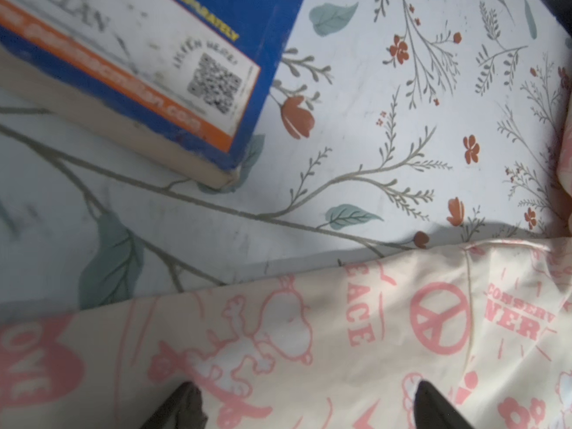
### Please report the left/right offset of the blue book @ 110,59 from the gripper.
Options: 4.6 centimeters to the left | 4.6 centimeters to the right
4.6 centimeters to the left

### Where does the sleeve fabric @ 339,331 sit laterally compared with the fingertips?
1.5 centimeters to the right.

### how far in front of the tool tip is the sleeve fabric @ 339,331, along the approach
Options: 0.7 centimeters | 1.4 centimeters | 2.7 centimeters
2.7 centimeters

### Along the direction of approach, how far does the blue book @ 110,59 lie ahead of the tips?
1.8 centimeters.

